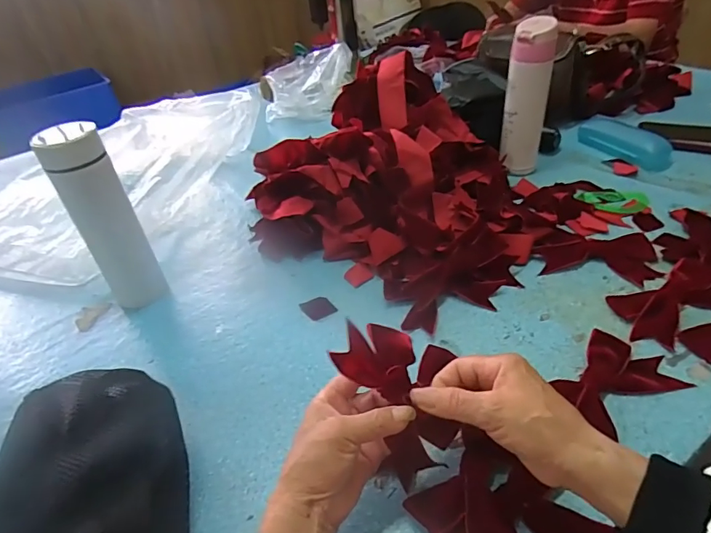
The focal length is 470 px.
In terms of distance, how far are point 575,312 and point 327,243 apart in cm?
31.0

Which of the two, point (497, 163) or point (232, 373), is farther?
point (497, 163)

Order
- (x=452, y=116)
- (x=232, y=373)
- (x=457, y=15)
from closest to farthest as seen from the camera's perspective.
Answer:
(x=232, y=373) < (x=452, y=116) < (x=457, y=15)

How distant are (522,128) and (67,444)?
683 millimetres

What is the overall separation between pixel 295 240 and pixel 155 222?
0.229 m

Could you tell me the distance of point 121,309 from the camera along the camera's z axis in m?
0.593

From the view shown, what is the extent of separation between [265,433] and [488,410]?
219 mm

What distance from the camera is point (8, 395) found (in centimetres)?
49.8

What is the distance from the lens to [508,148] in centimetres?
73.4

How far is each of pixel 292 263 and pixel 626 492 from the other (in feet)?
1.488

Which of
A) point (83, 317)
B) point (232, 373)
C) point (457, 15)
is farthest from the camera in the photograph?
point (457, 15)

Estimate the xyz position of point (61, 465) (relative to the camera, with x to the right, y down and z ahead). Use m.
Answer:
(-0.215, 0.146, 0.342)

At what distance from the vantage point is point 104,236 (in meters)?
0.535

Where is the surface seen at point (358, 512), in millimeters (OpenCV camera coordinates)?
(2, 195, 371)

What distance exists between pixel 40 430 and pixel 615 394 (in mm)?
492

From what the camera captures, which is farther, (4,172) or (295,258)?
(4,172)

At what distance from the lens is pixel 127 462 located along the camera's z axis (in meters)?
0.350

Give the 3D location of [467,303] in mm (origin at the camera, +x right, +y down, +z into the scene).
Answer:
(128, 43, 533)

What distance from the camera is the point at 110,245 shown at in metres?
0.543

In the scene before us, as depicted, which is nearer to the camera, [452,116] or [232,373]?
[232,373]

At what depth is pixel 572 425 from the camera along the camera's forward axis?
0.294m

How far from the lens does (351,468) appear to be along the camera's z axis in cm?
33.5

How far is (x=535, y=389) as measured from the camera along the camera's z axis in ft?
1.025
